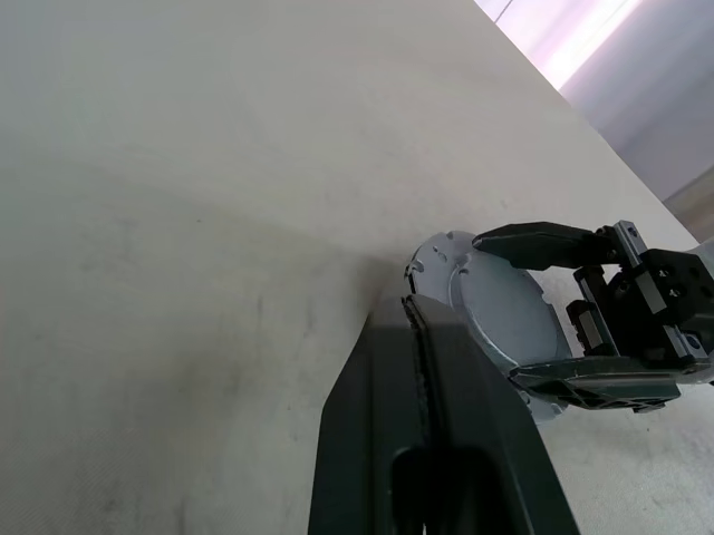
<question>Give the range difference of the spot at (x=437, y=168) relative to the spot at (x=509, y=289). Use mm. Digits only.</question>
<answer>130</answer>
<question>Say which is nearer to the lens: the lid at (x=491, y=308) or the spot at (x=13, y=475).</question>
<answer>spot at (x=13, y=475)</answer>
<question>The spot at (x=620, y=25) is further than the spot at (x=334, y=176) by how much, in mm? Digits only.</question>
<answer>821</answer>
